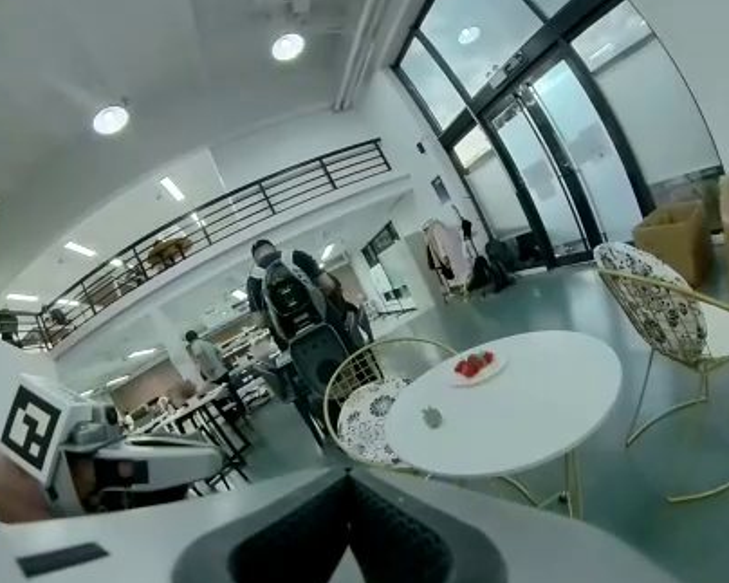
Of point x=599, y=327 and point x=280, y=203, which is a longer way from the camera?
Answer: point x=280, y=203
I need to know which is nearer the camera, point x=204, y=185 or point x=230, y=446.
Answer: point x=230, y=446
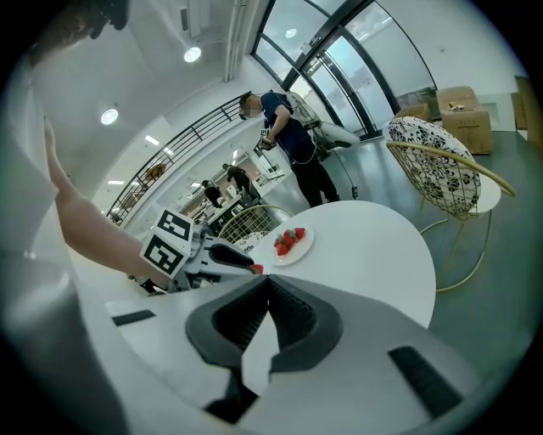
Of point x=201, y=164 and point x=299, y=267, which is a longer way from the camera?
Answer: point x=201, y=164
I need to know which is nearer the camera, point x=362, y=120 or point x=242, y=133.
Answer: point x=362, y=120
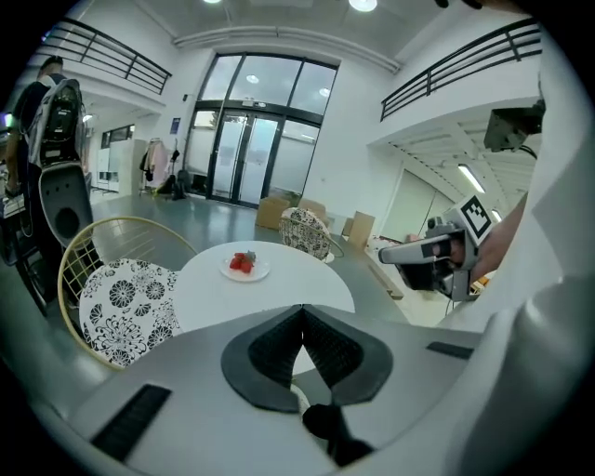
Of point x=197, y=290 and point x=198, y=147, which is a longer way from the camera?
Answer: point x=198, y=147
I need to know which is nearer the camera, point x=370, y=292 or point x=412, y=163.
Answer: point x=370, y=292
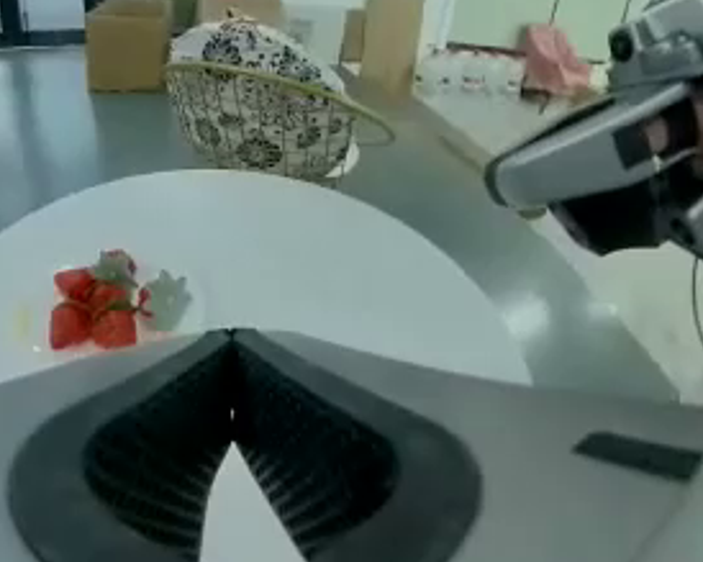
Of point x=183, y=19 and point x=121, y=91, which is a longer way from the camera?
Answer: point x=183, y=19
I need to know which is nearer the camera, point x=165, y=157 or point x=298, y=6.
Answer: point x=165, y=157
